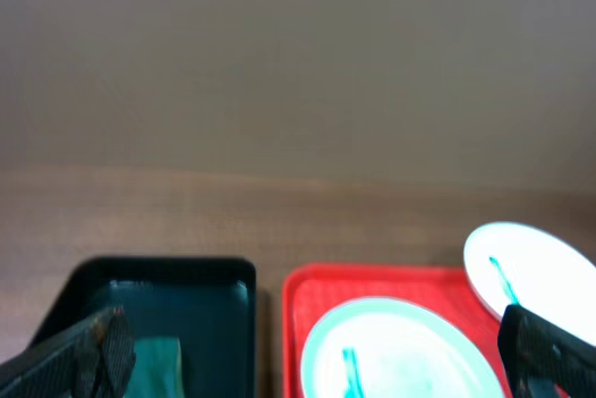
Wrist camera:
Input: How far does the arm still need to advance before the fingertips are even with the red tray at (x=322, y=285)? Roughly is fine. Say it as you would aloud.
Output: Twenty-nine centimetres.
Input: Give the lateral move that would center the gripper on the black tray at (x=186, y=296). Roughly is fine. Say it as you would aloud.
Output: Fifteen centimetres to the left.
Input: How far is the black tray at (x=186, y=296) in front of your fingers, counting only the gripper's forward direction? Roughly is fine. Say it as you would aloud.
Output: Twenty-five centimetres.
